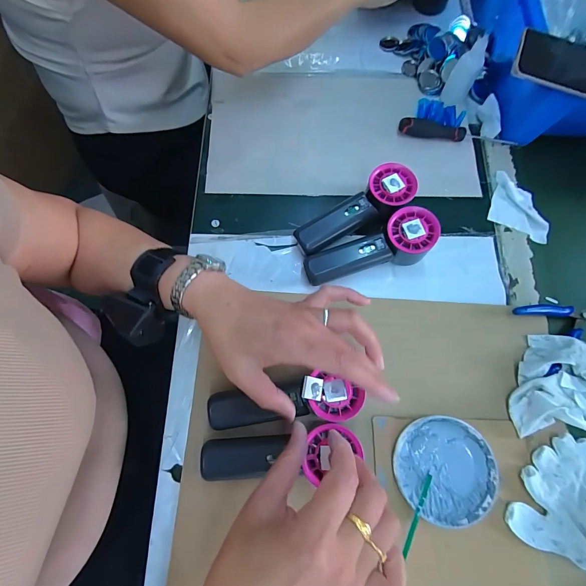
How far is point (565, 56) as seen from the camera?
1.275 ft

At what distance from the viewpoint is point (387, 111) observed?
477mm

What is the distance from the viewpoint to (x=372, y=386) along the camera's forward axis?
0.801 feet

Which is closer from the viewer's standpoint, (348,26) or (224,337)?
(224,337)

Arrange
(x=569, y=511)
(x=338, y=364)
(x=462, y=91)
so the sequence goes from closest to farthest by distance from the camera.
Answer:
(x=338, y=364)
(x=569, y=511)
(x=462, y=91)

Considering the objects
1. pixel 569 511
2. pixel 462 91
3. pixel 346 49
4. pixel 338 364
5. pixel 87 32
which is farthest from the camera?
pixel 346 49

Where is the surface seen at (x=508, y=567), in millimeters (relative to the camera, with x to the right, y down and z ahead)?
(220, 281, 328)

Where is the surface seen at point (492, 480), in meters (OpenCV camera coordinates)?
(0.204, 0.191, 0.328)

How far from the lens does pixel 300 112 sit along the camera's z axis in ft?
1.57

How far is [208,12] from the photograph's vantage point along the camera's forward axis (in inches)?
13.41

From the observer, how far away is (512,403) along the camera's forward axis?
1.173ft

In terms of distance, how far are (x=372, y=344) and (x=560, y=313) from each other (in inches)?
11.26

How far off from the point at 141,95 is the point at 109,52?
0.253ft

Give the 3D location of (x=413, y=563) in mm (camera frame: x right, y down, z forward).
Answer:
(129, 288, 342)

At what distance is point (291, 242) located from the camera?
0.42 meters

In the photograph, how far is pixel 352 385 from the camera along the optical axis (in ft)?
1.05

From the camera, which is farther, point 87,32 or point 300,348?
point 87,32

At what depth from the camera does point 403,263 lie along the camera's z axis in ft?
1.33

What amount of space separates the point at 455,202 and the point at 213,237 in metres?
0.33

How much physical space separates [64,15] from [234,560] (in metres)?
0.57

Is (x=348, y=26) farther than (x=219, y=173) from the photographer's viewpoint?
Yes

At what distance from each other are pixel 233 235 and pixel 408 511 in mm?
363

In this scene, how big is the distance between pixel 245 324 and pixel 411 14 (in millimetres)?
626
